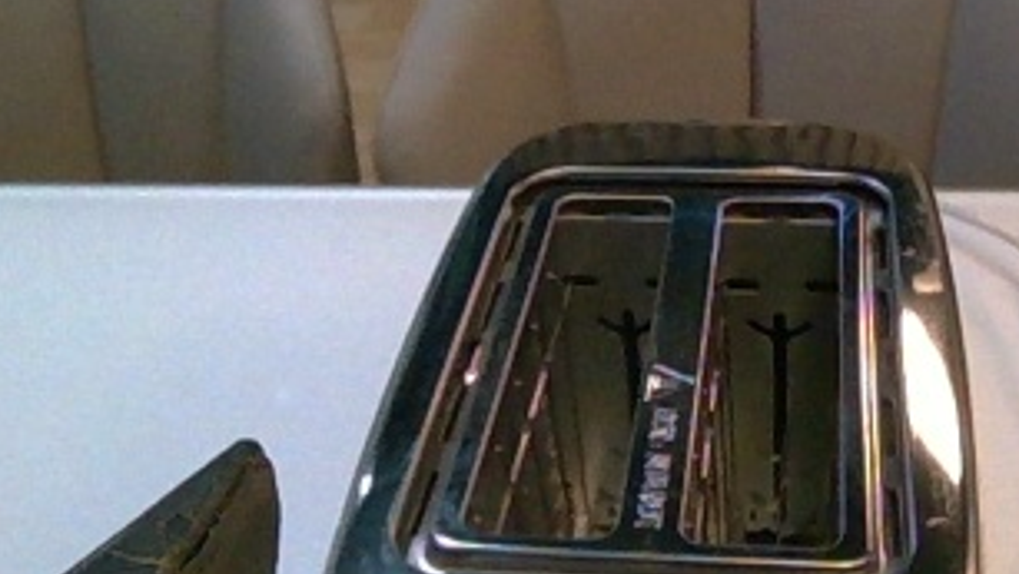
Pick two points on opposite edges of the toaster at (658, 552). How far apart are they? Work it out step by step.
Actual size ~ 15.0 cm
Opposite edges: (333, 552), (974, 552)
Size in the image = 974 - 333 = 641 px
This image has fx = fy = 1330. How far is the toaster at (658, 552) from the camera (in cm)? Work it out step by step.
Depth = focal length * actual size / size in the image = 1330 * 15.0 / 641 = 31.1 cm
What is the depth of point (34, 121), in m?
1.00
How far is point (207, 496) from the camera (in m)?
0.09
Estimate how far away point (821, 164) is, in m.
0.44
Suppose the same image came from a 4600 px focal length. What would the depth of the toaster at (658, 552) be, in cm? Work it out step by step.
Depth = focal length * actual size / size in the image = 4600 * 15.0 / 641 = 107.6 cm
